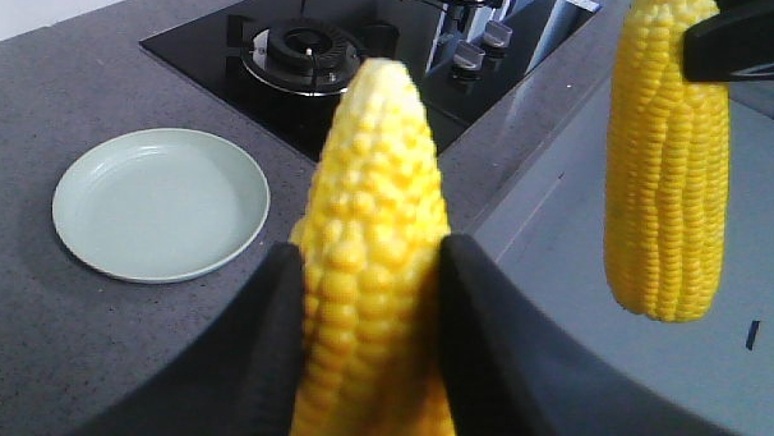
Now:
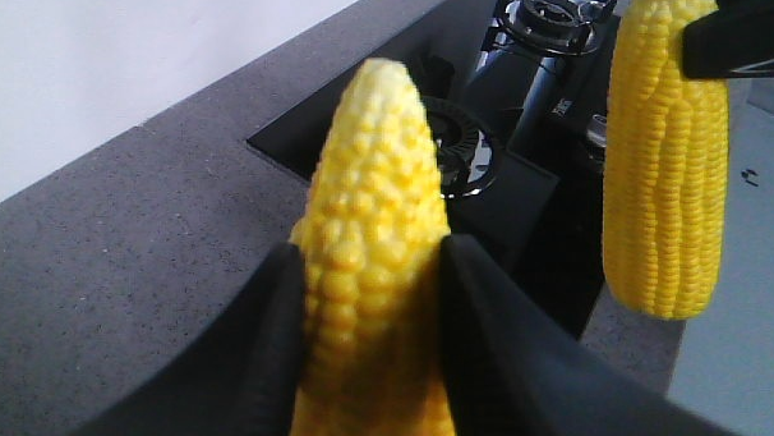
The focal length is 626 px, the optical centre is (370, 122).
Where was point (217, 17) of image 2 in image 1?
out of view
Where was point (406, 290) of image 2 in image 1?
moved
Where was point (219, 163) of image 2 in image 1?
[109, 53]
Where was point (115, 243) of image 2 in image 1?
[7, 99]
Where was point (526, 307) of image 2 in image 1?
on the gripper
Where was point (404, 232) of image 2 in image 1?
moved
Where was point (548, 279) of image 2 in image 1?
hidden
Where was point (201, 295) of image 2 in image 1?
[64, 136]
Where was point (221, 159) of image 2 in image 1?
[113, 51]
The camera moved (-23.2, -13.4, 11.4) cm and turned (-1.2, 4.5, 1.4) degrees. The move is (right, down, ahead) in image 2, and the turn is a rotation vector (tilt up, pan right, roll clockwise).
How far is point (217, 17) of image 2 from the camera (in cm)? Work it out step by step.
Same point in image 1: out of view, so can't triangulate
Depth ≈ 68.6 cm
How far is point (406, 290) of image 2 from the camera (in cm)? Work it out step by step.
Same point in image 1: it moved, so can't triangulate
Depth ≈ 10.9 cm
